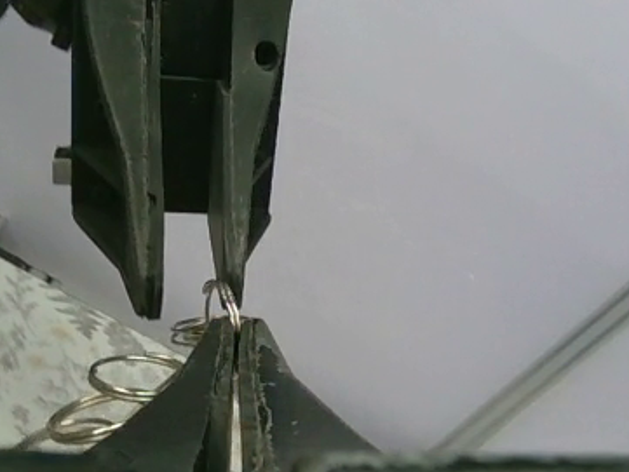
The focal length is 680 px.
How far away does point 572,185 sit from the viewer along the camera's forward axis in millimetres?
857

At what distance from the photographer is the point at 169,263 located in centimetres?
84.7

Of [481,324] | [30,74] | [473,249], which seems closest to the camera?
[30,74]

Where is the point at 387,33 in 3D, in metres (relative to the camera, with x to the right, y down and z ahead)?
(0.076, -0.215, 0.742)

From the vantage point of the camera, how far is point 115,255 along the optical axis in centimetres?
20.7

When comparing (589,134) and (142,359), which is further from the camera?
(589,134)

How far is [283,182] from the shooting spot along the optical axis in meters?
0.81

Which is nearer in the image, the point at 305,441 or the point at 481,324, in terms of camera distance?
the point at 305,441

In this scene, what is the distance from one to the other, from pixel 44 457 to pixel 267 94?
18.2cm

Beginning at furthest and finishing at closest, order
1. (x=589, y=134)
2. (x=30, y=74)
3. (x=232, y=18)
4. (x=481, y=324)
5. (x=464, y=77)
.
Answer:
1. (x=481, y=324)
2. (x=589, y=134)
3. (x=464, y=77)
4. (x=30, y=74)
5. (x=232, y=18)

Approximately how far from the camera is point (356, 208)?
840 millimetres

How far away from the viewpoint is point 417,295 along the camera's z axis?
2.995ft

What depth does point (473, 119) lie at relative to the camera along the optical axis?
0.80m

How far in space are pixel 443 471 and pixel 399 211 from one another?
2.695ft

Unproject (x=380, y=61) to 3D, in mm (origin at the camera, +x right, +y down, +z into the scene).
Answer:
(70, -189, 756)

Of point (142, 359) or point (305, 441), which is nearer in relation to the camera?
point (305, 441)

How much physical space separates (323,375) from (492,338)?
0.777ft

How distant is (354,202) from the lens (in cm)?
83.6

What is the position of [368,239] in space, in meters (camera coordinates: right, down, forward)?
(0.065, 0.005, 0.863)

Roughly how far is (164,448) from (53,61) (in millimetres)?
718

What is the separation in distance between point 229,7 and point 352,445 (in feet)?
0.54

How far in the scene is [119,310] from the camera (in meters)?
0.85

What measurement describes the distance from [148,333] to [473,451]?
51.6 centimetres
